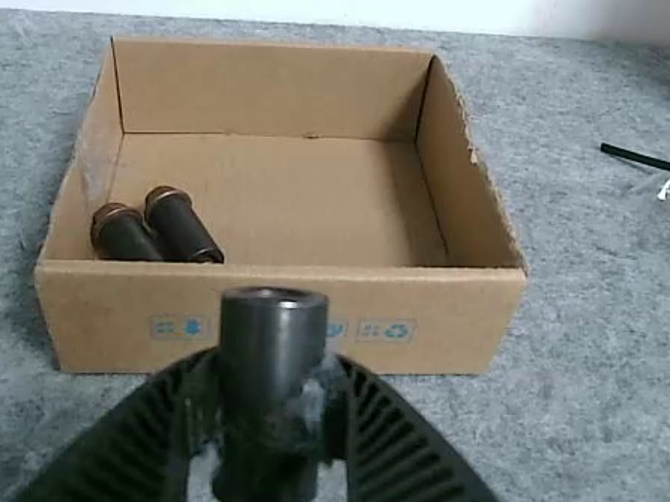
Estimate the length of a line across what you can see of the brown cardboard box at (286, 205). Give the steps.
Actual size ≈ 15.3 cm
Edges: (54, 205), (504, 205)
Apparent size = 504 − 54 = 450 px
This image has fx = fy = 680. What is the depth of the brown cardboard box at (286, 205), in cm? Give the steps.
Depth = focal length × actual size ÷ apparent size = 680 × 15.3 ÷ 450 = 23.1 cm
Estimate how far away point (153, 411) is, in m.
0.11
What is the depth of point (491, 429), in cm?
22.9
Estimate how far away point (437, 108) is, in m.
0.31
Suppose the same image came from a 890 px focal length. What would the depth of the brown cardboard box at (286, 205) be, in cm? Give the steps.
Depth = focal length × actual size ÷ apparent size = 890 × 15.3 ÷ 450 = 30.3 cm
